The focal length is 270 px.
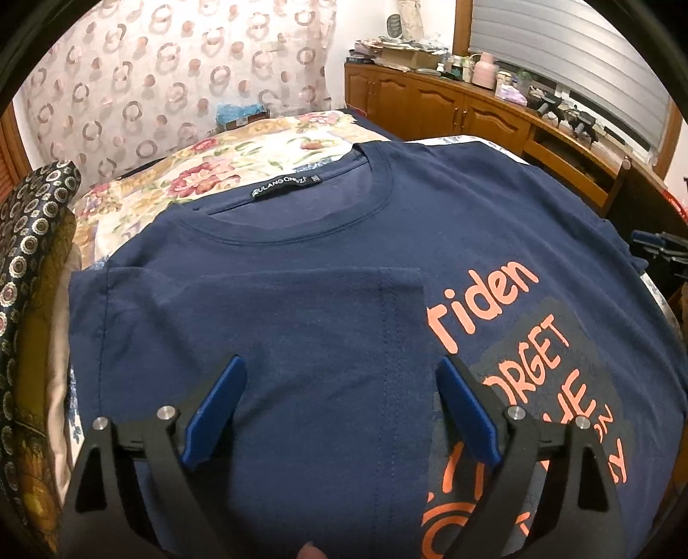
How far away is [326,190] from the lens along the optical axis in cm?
20.2

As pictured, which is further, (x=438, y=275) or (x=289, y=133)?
(x=289, y=133)

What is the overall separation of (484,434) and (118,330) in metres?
0.184

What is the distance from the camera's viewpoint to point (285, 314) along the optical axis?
13.2cm

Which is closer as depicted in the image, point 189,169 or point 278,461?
point 278,461

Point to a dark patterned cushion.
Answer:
(29, 267)

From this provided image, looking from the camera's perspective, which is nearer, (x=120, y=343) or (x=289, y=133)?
(x=120, y=343)

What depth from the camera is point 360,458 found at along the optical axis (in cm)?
8.7

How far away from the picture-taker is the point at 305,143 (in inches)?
36.11

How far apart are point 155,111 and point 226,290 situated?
187.8 centimetres

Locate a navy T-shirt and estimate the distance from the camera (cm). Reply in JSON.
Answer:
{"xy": [429, 224], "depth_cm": 17.6}

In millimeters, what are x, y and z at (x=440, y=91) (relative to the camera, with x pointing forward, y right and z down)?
(1079, 537, -1054)

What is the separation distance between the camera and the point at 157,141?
1267mm

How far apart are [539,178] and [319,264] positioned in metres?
0.280

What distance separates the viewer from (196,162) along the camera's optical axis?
2.868 ft

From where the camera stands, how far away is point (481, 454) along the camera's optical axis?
0.200ft

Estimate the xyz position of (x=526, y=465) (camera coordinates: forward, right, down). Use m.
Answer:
(0.043, 0.048, 0.046)

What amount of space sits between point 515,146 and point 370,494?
53.03 inches

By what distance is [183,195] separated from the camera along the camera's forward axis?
2.375 ft
